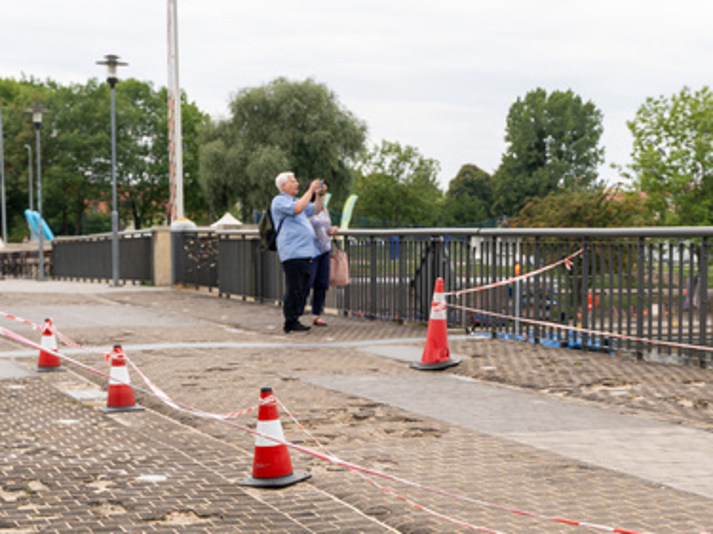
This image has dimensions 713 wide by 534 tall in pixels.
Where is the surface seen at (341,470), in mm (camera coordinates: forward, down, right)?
(7968, 1291, -98)

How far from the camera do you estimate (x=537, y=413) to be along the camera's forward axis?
34.1 feet

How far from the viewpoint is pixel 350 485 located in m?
7.47

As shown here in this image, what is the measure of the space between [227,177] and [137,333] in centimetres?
5095

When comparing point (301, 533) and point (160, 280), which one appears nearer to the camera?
point (301, 533)

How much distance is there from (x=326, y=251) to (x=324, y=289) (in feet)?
3.58

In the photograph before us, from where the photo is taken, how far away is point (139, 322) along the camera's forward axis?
19603 millimetres

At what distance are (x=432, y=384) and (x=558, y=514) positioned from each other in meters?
5.52

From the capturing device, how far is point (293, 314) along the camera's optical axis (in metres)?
17.5

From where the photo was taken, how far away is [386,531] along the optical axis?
6.36 metres

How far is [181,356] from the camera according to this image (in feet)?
47.2

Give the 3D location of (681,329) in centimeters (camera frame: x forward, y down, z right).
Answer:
(1348, 67, 355)

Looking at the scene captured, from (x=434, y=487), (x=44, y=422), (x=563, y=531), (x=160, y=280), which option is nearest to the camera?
(x=563, y=531)

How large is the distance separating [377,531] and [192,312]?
15.6 metres

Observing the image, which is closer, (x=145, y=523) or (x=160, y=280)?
(x=145, y=523)

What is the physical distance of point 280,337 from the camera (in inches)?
665

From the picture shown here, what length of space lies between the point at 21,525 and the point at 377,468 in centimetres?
231

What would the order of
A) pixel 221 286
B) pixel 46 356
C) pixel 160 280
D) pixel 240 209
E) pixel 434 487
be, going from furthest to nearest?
pixel 240 209 > pixel 160 280 > pixel 221 286 > pixel 46 356 > pixel 434 487

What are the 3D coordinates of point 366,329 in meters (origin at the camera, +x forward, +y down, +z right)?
(17.95, 0.89, 0.14)

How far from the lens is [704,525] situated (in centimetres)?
618

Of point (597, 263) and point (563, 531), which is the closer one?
point (563, 531)

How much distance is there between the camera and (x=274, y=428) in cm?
749

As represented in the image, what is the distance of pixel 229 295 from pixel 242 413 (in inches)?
611
